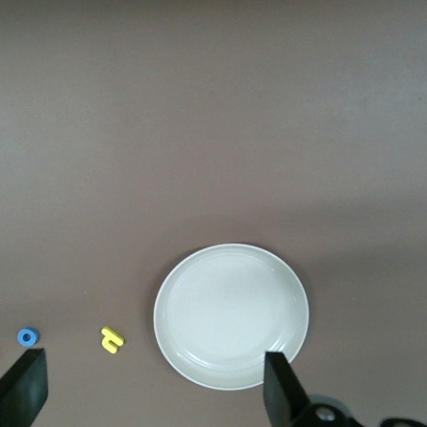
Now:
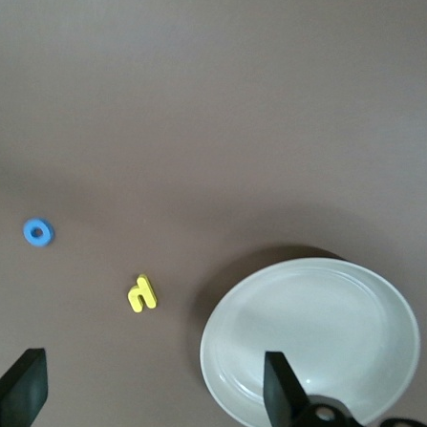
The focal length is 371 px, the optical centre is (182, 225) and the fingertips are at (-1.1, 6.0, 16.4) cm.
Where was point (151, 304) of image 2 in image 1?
[120, 343]
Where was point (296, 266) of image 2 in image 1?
[200, 256]
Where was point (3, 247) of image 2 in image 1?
[12, 359]
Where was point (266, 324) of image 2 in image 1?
[198, 301]
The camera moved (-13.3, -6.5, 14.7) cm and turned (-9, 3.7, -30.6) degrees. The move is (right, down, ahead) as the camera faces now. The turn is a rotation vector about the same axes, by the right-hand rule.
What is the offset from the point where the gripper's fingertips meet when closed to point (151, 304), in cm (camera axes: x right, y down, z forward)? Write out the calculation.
Same point in image 1: (120, 343)
Lens distortion: small
With the camera's turn undone = (120, 343) rotated by (9, -3.7, 30.6) degrees = (62, 233)
Parallax in x = 62 − 151 = -89 px
Pixels from centre = 62 − 182 = -120 px
Depth = (focal length × move right − pixels from centre × move ahead) ÷ parallax = (371 × (-13.3) − (-120) × 14.7) ÷ (-89) = (-4934.3 − (-1764)) ÷ (-89) = -3170.3 ÷ (-89) = 35.6 cm
Right of the camera = (x − centre x) × depth ÷ focal length = (151 − 182) × 35.6 ÷ 371 = -3.0 cm
Down from the camera = (y − centre y) × depth ÷ focal length = (304 − 225) × 35.6 ÷ 371 = 7.6 cm
Offset = (right, down, depth) − fingertips = (-3.0, 7.6, 35.6) − (-1.1, 6.0, 16.4) = (-1.9, 1.6, 19.2) cm
Would the fingertips close on that exact spot? no
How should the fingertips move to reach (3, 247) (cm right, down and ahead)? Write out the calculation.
Same point in image 1: (12, 359)
Lens distortion: small
With the camera's turn undone = (12, 359) rotated by (9, -3.7, 30.6) degrees = (-43, 192)
Parallax in y = 192 − 247 = -55 px
Pixels from centre = 192 − 225 = -33 px
Depth = (focal length × move down − pixels from centre × move ahead) ÷ parallax = (371 × (-6.5) − (-33) × 14.7) ÷ (-55) = (-2411.5 − (-485.1)) ÷ (-55) = -1926.4 ÷ (-55) = 35.0 cm
Right of the camera ≈ -17.0 cm
Down from the camera ≈ 2.2 cm
Offset = (right, down, depth) − fingertips = (-17.0, 2.2, 35.0) − (-1.1, 6.0, 16.4) = (-15.9, -3.8, 18.6) cm
Would the fingertips close on that exact spot? no
